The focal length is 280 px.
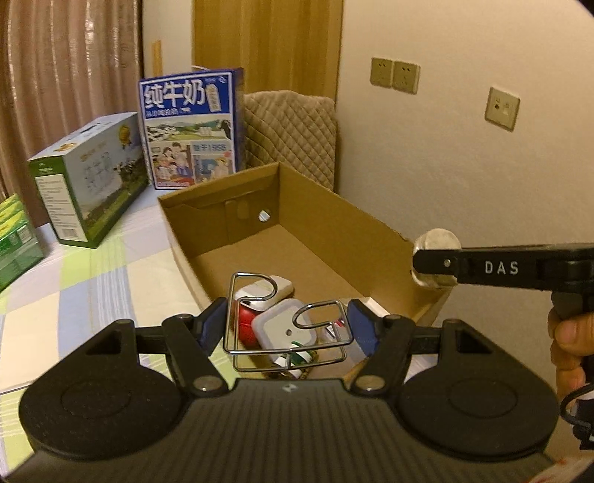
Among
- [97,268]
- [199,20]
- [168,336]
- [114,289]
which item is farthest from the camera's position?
[199,20]

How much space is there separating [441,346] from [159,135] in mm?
650

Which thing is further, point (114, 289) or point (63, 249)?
point (63, 249)

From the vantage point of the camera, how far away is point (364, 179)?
94.1 cm

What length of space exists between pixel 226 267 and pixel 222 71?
38.0 cm

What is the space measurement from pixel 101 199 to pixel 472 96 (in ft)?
2.930

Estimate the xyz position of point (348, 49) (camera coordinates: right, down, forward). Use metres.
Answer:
(0.198, -0.627, 0.764)

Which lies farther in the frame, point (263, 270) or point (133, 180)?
point (133, 180)

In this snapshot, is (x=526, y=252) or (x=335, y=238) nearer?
(x=526, y=252)

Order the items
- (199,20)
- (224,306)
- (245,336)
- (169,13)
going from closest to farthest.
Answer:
(224,306)
(245,336)
(199,20)
(169,13)

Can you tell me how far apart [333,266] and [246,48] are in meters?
0.605

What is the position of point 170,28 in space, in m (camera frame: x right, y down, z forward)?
(-0.372, -0.649, 0.623)

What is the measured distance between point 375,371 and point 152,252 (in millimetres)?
482

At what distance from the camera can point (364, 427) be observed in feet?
0.149

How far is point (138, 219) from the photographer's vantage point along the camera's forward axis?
1.775ft

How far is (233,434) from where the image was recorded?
4.4 cm

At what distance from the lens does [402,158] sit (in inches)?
30.75

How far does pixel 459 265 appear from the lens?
14.2cm

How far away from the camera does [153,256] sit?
0.455 metres

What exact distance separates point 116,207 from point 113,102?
0.987m

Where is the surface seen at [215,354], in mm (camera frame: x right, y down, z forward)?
(-93, 149, 319)

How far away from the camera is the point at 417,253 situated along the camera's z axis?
0.665 feet

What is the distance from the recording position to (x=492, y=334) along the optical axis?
66.1cm
